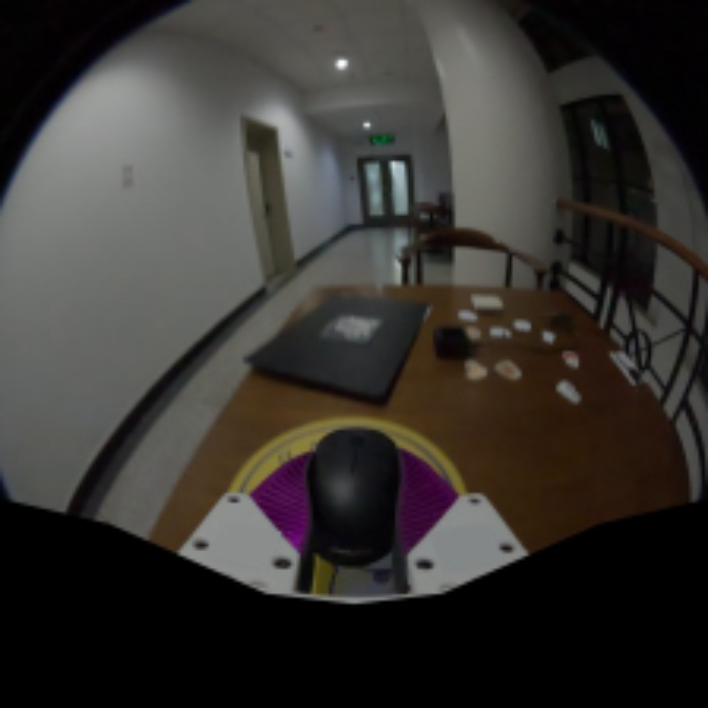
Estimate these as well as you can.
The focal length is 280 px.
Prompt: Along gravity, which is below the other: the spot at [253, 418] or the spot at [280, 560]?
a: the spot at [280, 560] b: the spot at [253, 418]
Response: b

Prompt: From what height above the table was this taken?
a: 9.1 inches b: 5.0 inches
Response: a

